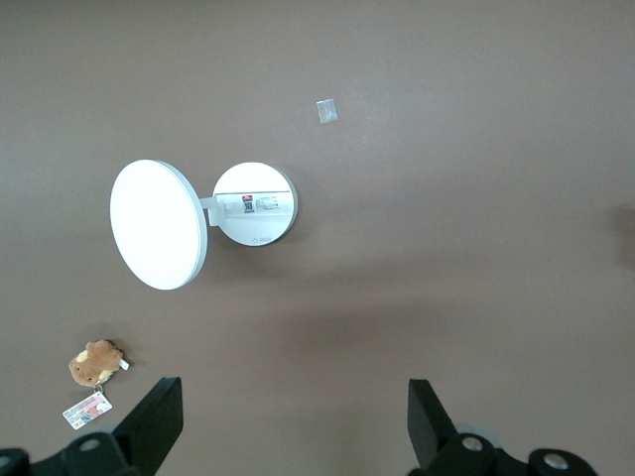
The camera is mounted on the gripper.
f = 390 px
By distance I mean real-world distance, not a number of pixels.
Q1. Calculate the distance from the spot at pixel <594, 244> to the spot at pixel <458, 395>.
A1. 292 mm.

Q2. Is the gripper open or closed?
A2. Open

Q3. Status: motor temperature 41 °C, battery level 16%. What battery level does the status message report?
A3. The battery level is 16%.

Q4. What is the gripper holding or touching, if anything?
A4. Nothing

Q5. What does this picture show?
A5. A robot's view of a plain grey-brown surface with a hinged white round object, a small brown plush toy with a tag, and a small pale square, with black gripper fingers at the bottom edge.

